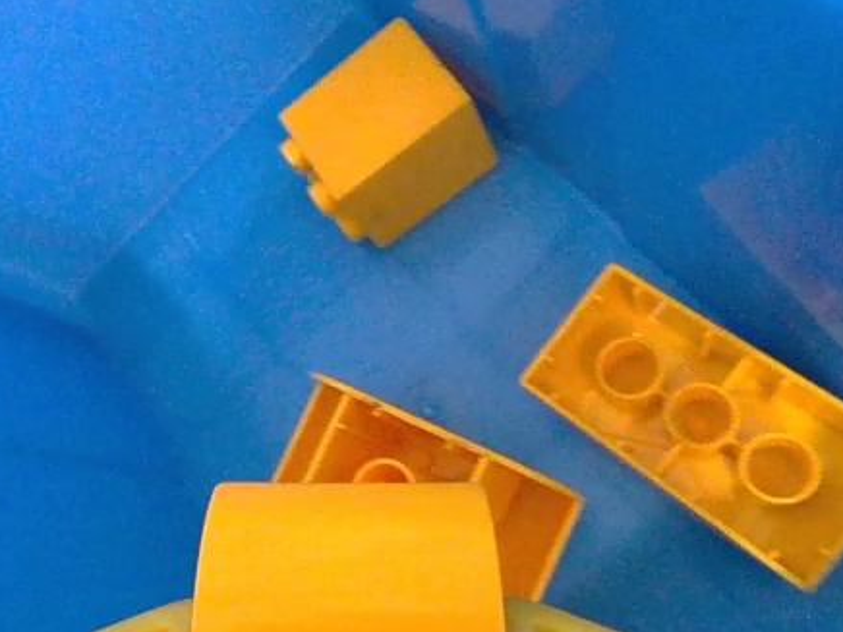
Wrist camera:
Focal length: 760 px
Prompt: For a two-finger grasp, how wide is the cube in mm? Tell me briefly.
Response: Roughly 43 millimeters.

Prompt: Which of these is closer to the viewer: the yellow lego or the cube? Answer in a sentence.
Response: The yellow lego is closest.

